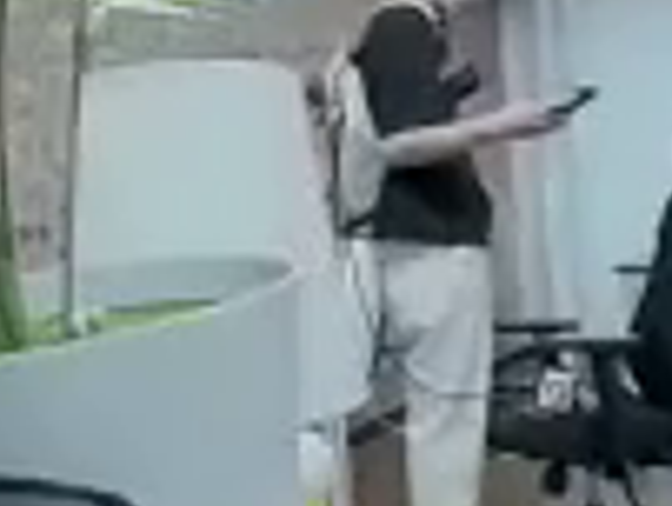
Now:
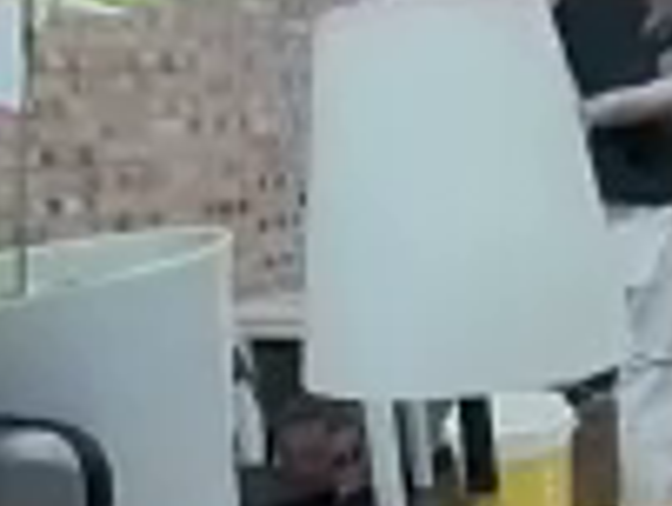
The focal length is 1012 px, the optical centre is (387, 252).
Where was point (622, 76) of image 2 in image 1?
[418, 117]
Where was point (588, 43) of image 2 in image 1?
[387, 85]
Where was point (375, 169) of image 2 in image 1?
[132, 227]
